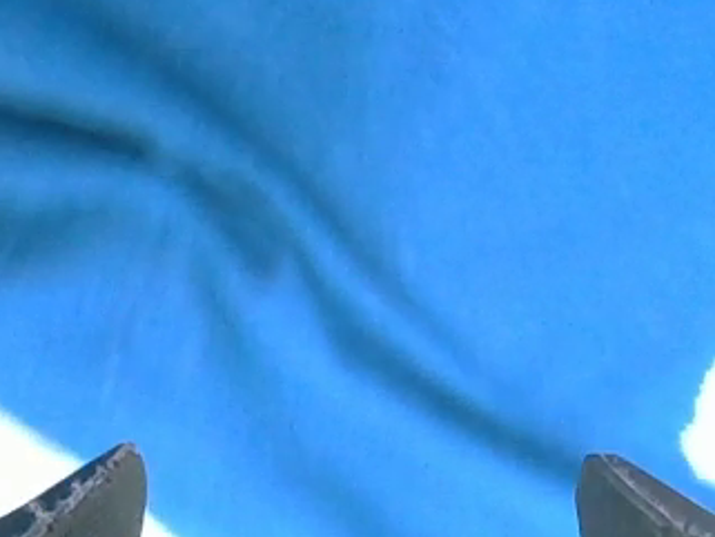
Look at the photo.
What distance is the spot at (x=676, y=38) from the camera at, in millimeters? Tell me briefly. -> The scene depth at the spot at (x=676, y=38) is 267mm.
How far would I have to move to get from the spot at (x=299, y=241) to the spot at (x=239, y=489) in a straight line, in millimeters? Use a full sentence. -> A string stretched from the spot at (x=299, y=241) to the spot at (x=239, y=489) would measure 79mm.
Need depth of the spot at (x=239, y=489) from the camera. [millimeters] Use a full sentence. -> The z-distance from the camera to the spot at (x=239, y=489) is 266mm.
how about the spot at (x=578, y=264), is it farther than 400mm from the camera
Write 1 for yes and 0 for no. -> 0
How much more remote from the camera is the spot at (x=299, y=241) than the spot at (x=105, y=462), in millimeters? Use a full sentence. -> In this image, the spot at (x=299, y=241) is behind the spot at (x=105, y=462) by roughly 120mm.
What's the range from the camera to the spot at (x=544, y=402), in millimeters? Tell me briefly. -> From the lens, the spot at (x=544, y=402) is about 286mm away.
